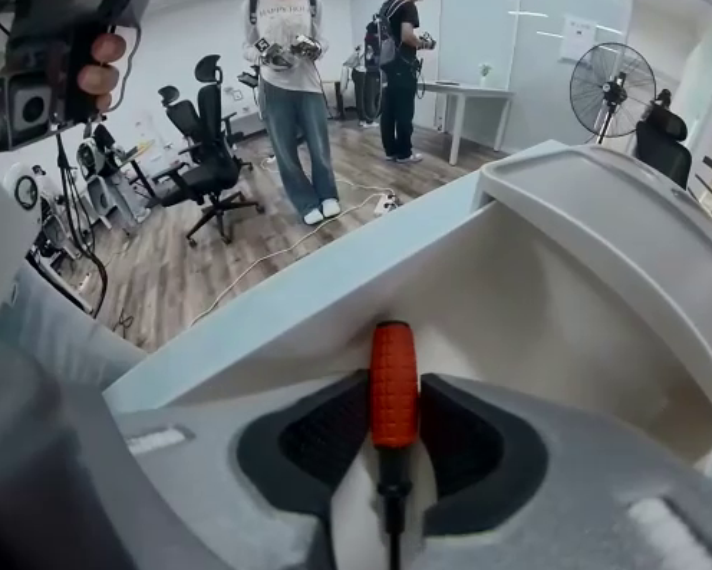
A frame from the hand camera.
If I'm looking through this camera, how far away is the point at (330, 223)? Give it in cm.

154.2

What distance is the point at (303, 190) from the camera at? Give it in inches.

55.0

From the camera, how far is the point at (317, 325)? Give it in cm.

9.7

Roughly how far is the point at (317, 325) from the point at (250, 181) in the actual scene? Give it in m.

2.727

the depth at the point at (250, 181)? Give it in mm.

2241

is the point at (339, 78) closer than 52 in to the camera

No.

